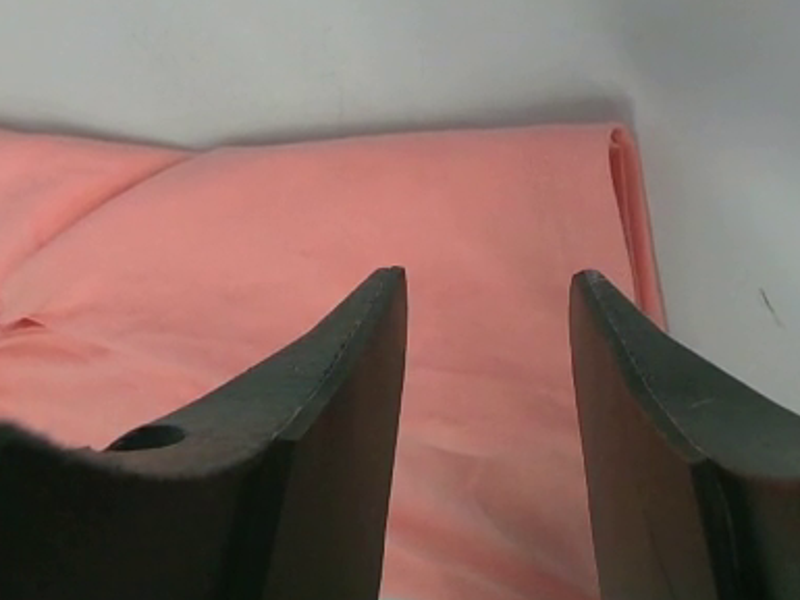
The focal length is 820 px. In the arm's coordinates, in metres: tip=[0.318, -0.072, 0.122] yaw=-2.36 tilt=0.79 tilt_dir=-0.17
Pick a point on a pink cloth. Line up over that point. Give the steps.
Pink cloth: pixel (65, 287)
Where the gripper would land: (673, 163)
Offset right in the picture ≈ -0.288 m
Offset up in the picture ≈ -0.090 m
Picture right, in the arm's axes = (cos(yaw), sin(yaw)) = (cos(-2.36), sin(-2.36)) = (-0.710, -0.704)
Picture up, in the arm's axes = (-sin(yaw), cos(yaw)) = (0.704, -0.710)
Move = offset right × picture right + offset up × picture up = -0.288 × (-0.710, -0.704) + (-0.090) × (0.704, -0.710) = (0.141, 0.267) m
Target = tip + move = (0.318, -0.072) + (0.141, 0.267) = (0.459, 0.195) m
Length of the move = √(0.141² + 0.267²) = 0.302 m
Lined up before the move (within 0.02 m)? 0.302 ≥ 0.02, so no
